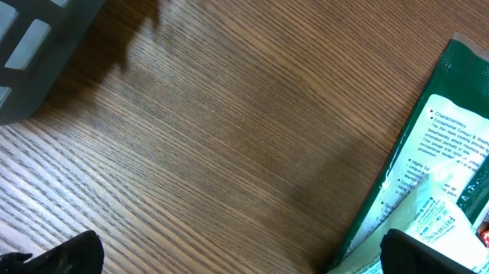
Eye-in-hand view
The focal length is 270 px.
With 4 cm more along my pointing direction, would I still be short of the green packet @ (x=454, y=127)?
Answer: Yes.
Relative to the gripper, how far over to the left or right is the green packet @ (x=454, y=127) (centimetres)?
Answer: Right 13.9 cm.
